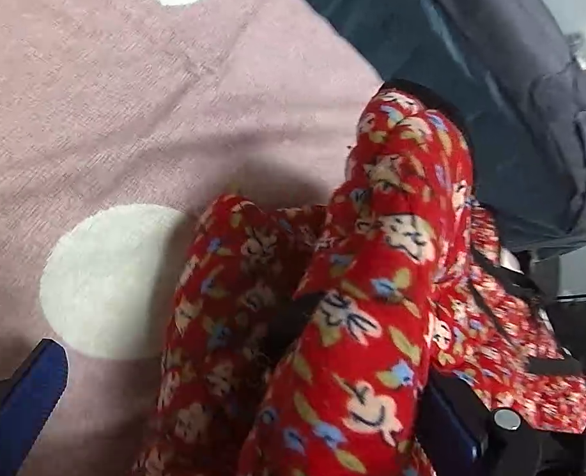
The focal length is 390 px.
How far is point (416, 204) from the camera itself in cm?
11.2

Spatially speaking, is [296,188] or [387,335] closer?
[387,335]

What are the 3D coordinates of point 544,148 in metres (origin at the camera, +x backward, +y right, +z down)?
(-0.708, 0.554, -0.184)

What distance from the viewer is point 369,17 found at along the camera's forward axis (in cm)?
82.0

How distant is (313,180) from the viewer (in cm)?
23.0

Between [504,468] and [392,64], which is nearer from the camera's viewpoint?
[504,468]

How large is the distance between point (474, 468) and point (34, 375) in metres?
0.11

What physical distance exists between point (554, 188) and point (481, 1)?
0.43 m

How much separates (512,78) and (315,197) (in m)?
0.71

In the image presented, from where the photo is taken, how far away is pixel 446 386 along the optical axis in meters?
0.09

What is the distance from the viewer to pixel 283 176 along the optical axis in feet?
0.71

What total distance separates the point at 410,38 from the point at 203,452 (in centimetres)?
90.6

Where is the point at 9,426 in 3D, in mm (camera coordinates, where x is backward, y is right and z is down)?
(-66, -64, 46)

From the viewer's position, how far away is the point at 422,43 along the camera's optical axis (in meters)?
0.78

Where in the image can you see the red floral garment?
[323,402]

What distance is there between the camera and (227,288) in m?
0.14

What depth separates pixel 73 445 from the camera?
12.6 centimetres
